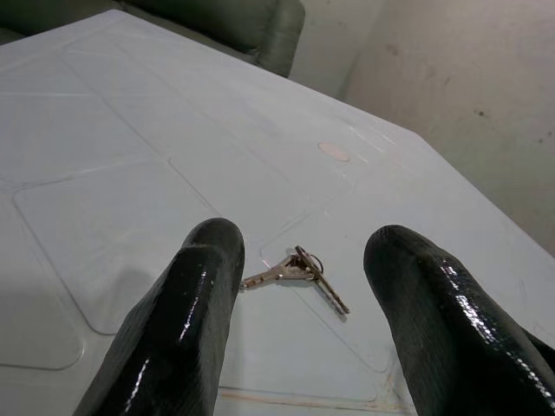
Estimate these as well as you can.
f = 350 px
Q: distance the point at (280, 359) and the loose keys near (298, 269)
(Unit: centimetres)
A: 6.7 centimetres
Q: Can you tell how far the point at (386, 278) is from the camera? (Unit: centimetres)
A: 9.3 centimetres
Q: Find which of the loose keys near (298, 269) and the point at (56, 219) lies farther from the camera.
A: The loose keys near (298, 269)
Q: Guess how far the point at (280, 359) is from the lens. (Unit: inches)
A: 7.0 inches
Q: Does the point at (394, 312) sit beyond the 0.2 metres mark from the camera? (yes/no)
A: No
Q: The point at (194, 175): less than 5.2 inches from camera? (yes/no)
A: No
